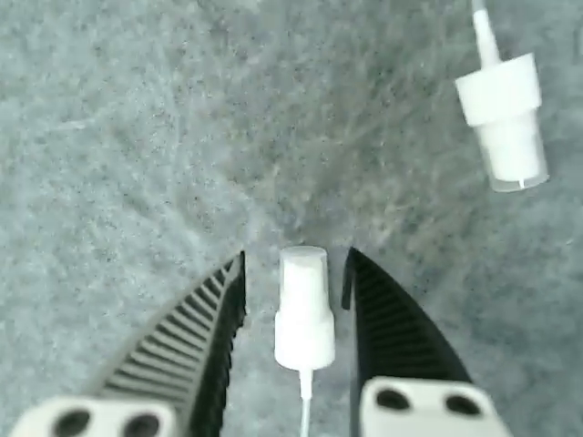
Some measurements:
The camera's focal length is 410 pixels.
**What's the depth to the spot at pixel (377, 91)?**
14 centimetres.

**From this vantage point, how far off is the spot at pixel (400, 112)?**
14 centimetres.

**distance the spot at pixel (400, 112) and the spot at pixel (517, 251)**
7 centimetres.

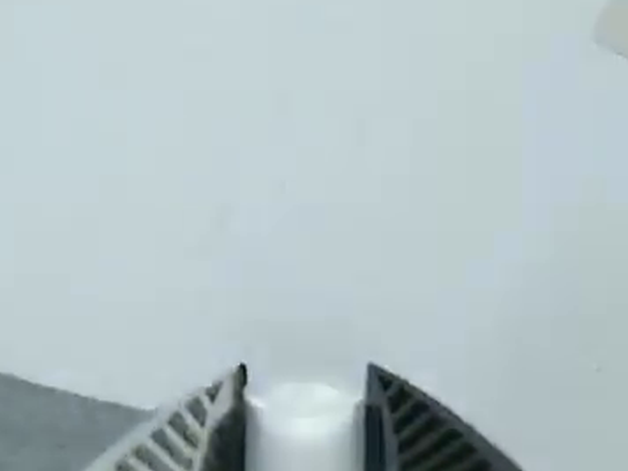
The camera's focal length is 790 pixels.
**What's the depth to the spot at pixel (501, 254)?**
52 centimetres.

**From this vantage point, how far off is the spot at pixel (41, 25)?**
46 centimetres.

**distance the spot at pixel (501, 254) and the spot at pixel (563, 337)**
8 centimetres.

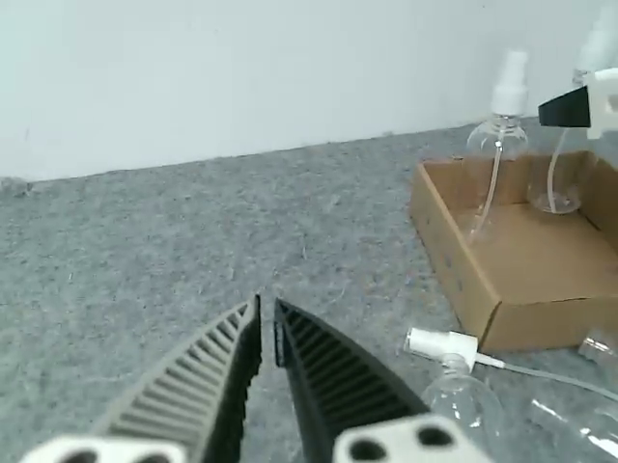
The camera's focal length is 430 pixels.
**What's the depth to the spot at pixel (103, 25)?**
50 centimetres.

**From this vantage point, how far off is the spot at pixel (513, 252)?**
43 centimetres.

**distance the spot at pixel (103, 25) and the spot at pixel (61, 319)**
33 centimetres.

